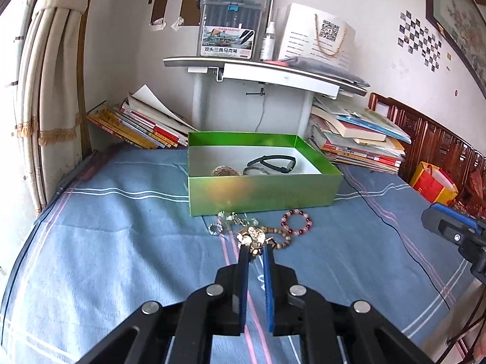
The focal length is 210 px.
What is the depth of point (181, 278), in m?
0.229
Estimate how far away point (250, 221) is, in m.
0.334
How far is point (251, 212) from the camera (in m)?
0.353
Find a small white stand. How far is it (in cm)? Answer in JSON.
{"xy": [254, 70], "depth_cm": 33.3}
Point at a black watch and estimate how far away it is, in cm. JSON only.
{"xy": [275, 163], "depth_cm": 49.8}
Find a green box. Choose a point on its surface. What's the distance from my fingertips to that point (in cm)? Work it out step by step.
Where the fingertips would meet: pixel (253, 251), depth ≈ 13.1 cm
Green box: pixel (265, 194), depth ≈ 33.5 cm
Ahead = object depth - fingertip depth = 33.5 - 13.1 = 20.4 cm
Right of the fingertips ≈ 1.8 cm
Down from the fingertips ≈ -3.9 cm
Total distance = √(ahead² + right² + down²) = √(20.4² + 1.8² + (-3.9)²) = 20.8 cm
